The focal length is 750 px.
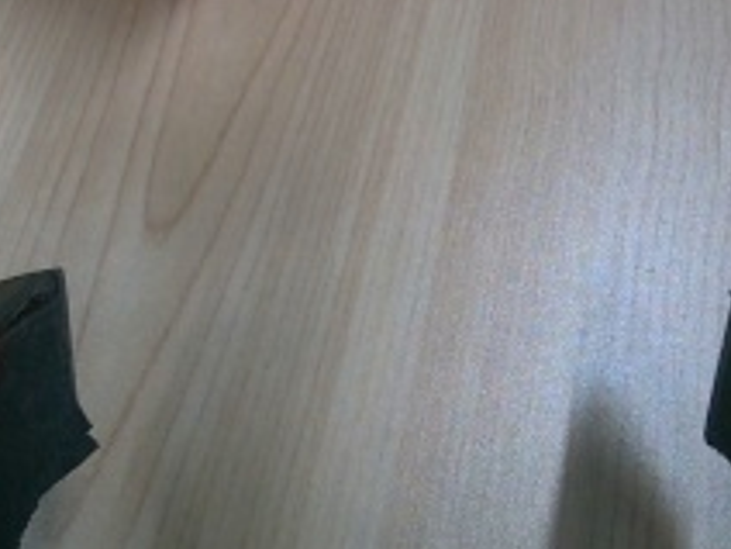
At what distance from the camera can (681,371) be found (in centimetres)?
11.9

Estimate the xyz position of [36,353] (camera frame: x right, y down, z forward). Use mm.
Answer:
(-37, 9, 82)

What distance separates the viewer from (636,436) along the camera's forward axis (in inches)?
4.51

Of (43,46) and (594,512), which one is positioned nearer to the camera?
(594,512)

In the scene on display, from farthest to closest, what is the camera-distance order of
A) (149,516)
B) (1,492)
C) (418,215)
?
(418,215)
(149,516)
(1,492)

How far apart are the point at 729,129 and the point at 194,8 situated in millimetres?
101

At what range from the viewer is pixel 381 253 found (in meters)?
0.12

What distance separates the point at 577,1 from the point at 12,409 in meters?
0.12

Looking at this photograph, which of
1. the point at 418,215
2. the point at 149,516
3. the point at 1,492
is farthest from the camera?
the point at 418,215

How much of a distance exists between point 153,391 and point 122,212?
0.03 m

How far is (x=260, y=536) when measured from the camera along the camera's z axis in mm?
106

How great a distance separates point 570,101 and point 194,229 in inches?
2.81

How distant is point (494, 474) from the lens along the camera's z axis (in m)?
0.11

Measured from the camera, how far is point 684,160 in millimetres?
135

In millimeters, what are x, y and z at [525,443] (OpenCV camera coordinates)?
(24, 25, 113)

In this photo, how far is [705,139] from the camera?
13.6 cm

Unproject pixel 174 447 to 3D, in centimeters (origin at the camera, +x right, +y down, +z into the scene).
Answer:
(-2.9, 2.6, 11.1)

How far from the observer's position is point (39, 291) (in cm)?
8.5

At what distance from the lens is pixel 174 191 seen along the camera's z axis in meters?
0.13

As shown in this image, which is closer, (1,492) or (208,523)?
(1,492)

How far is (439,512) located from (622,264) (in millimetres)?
51

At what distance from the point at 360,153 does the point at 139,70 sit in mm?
45

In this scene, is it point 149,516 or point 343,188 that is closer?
point 149,516
